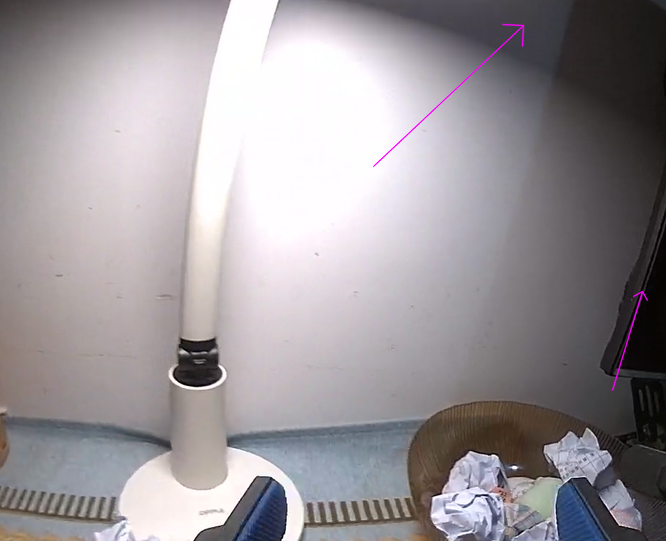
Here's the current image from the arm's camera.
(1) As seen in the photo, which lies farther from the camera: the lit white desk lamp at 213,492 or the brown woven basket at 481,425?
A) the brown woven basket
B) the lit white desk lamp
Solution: A)
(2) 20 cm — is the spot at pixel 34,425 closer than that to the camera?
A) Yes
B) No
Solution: B)
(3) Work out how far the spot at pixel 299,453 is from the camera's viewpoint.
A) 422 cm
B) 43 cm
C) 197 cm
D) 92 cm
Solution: B)
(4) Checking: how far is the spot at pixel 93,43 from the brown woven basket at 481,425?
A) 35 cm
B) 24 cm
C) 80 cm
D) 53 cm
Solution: D)
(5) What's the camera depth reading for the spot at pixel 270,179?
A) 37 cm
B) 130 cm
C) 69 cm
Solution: A)
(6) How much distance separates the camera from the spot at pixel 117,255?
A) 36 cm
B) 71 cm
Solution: A)
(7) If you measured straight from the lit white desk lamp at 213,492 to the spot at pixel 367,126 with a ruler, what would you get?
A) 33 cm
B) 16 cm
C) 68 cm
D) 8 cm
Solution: A)
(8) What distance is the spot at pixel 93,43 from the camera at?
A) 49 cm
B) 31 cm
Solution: B)
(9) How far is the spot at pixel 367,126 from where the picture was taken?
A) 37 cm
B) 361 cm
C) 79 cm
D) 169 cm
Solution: A)
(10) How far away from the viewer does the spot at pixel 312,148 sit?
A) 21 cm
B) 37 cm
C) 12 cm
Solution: B)
